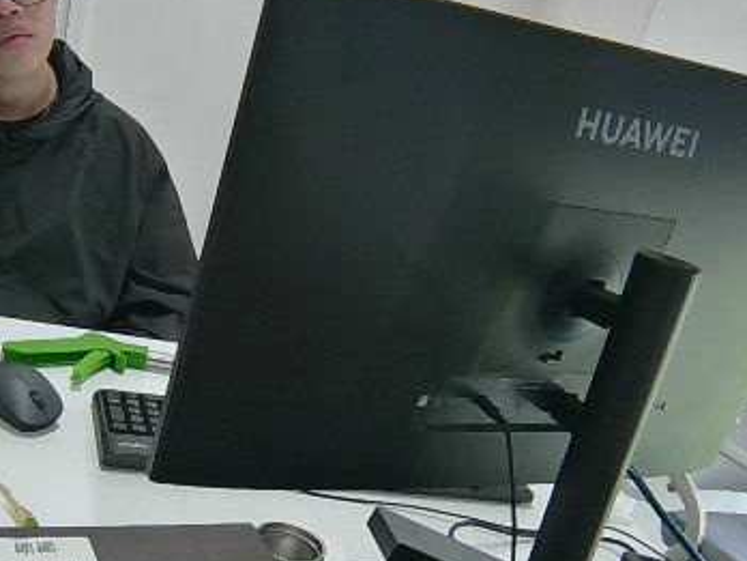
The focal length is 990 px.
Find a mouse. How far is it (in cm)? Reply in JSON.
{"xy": [11, 392], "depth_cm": 94.5}
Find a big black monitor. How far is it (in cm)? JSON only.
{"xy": [441, 164], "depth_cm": 57.8}
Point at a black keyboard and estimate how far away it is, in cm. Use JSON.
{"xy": [125, 413], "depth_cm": 97.4}
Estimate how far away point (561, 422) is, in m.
0.714
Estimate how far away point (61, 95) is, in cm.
132.9
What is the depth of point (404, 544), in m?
0.760
